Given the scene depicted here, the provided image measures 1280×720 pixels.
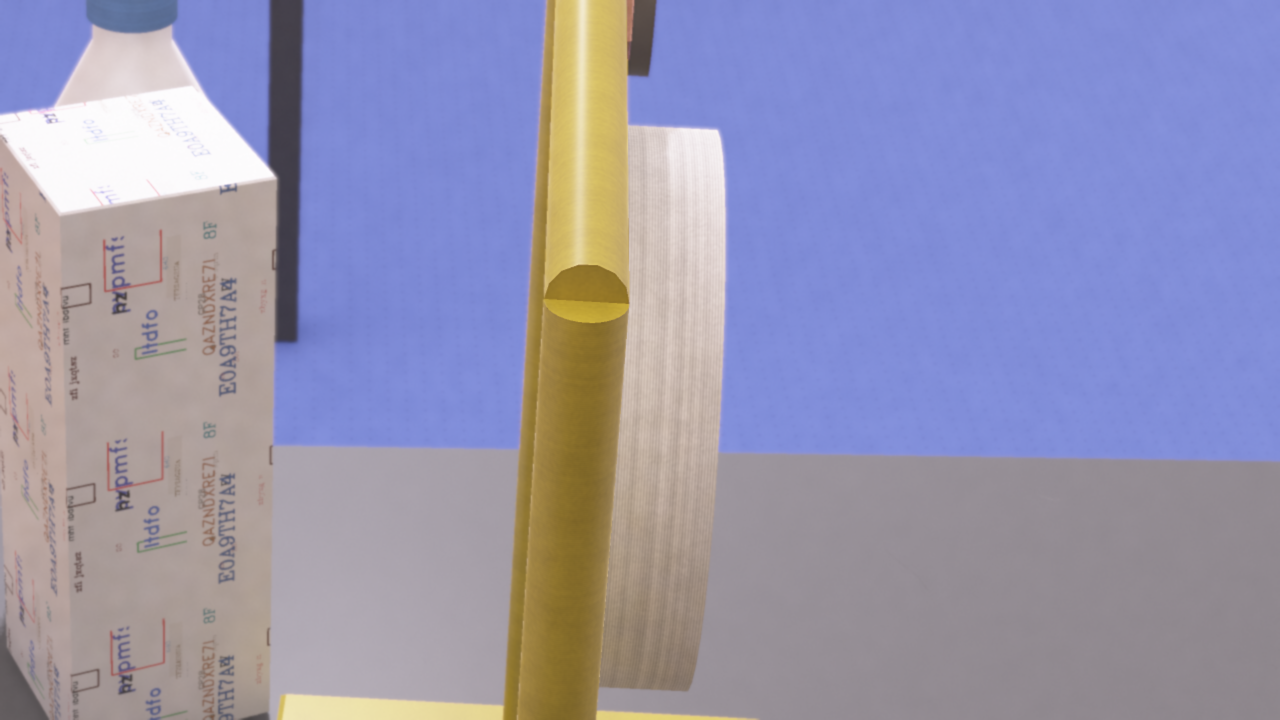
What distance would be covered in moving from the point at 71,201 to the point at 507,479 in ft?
0.976

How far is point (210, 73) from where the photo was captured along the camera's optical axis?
11.933 feet

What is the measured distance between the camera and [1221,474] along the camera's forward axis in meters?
1.205

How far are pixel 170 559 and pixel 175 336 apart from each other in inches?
3.19

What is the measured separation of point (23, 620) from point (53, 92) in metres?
2.613

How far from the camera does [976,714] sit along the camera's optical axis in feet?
3.472

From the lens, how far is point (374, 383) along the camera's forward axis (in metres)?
3.058

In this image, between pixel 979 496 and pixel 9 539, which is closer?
pixel 9 539

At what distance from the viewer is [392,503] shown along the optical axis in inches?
45.10

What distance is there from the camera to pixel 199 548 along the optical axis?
0.984m

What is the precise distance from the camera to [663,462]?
1.702 ft

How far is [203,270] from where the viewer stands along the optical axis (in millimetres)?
934

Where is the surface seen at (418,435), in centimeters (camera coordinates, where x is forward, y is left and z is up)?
(298.0, 21.3, -7.3)

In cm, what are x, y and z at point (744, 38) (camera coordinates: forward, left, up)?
(383.1, -12.9, 39.7)

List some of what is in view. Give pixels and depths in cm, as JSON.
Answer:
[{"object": "box", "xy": [137, 408], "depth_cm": 94.6}]

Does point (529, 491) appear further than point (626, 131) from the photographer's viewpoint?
Yes

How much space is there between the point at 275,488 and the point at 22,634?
0.145m

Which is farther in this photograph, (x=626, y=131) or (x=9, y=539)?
(x=9, y=539)
